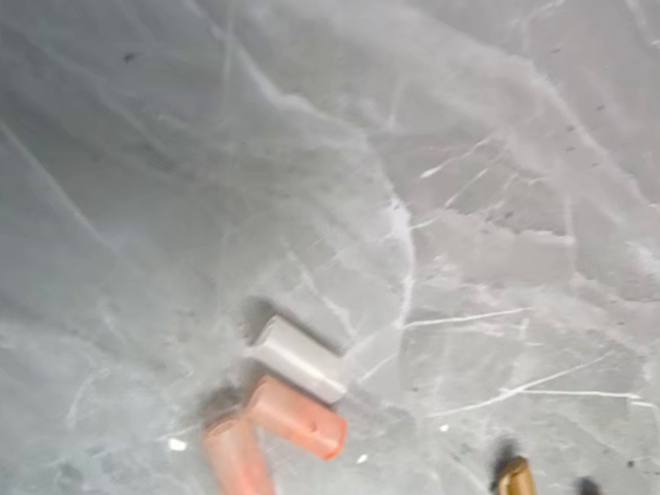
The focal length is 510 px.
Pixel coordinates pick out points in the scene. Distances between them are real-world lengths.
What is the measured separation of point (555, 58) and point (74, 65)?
0.695ft

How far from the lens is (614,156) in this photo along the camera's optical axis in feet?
0.850

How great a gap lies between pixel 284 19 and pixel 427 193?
8.6cm

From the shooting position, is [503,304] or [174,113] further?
[503,304]

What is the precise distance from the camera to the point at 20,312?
0.575ft

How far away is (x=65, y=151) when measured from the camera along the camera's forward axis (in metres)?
0.181

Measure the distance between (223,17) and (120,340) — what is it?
11.2 centimetres

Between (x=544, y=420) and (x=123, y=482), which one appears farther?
(x=544, y=420)

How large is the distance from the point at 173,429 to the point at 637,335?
0.239 metres

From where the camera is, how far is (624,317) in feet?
0.842

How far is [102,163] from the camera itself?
0.184 meters

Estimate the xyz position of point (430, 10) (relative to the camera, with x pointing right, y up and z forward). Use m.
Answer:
(0.047, 0.100, 0.226)

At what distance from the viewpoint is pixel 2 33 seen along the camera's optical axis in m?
0.178

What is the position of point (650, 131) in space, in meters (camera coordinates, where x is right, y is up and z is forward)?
(0.191, 0.065, 0.270)

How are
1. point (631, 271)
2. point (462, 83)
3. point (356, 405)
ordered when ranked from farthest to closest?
point (631, 271) → point (462, 83) → point (356, 405)

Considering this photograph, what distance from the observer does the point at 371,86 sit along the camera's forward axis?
21.5 cm

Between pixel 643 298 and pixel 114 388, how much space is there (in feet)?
0.860

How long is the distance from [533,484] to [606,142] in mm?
174

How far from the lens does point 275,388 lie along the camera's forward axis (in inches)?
7.37

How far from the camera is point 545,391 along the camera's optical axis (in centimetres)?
23.7

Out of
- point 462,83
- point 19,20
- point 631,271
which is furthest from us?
point 631,271

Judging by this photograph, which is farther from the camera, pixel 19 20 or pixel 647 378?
pixel 647 378

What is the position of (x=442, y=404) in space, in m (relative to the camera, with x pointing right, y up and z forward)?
(0.051, -0.066, 0.218)
